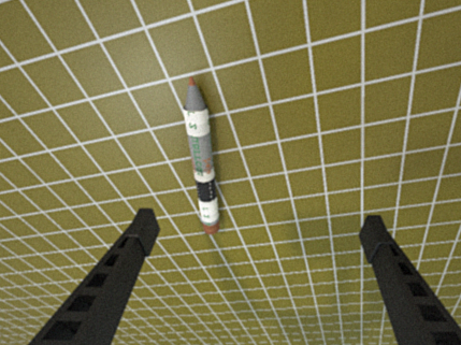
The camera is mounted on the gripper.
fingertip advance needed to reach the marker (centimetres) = 2.7
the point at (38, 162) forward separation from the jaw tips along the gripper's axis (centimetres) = 4.0
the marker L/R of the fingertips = left
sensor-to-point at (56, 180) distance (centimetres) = 16.4
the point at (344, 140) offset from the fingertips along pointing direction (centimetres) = 3.7
